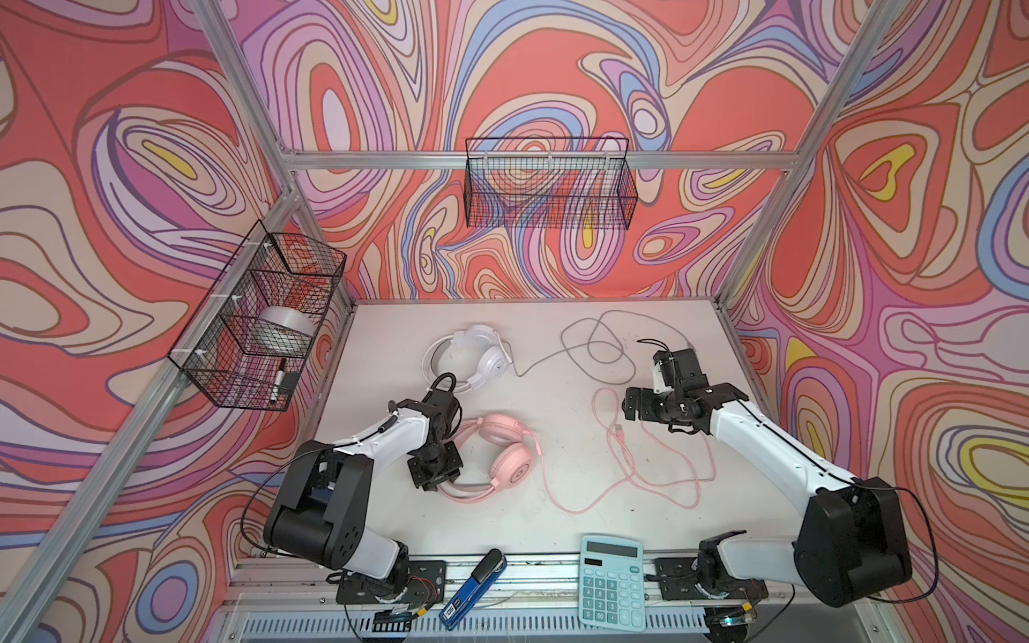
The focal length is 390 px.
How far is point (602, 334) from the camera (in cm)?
115.9
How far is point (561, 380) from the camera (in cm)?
104.9
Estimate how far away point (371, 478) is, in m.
0.473
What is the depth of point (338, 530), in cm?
43.3
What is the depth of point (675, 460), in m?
0.913
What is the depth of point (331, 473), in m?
0.489
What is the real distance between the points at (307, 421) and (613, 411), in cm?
78.4
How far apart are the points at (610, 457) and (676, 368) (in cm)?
32.2
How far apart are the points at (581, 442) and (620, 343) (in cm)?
34.1
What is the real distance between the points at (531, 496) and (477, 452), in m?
0.157
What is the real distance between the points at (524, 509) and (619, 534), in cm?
19.7
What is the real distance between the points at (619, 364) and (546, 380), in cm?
21.4
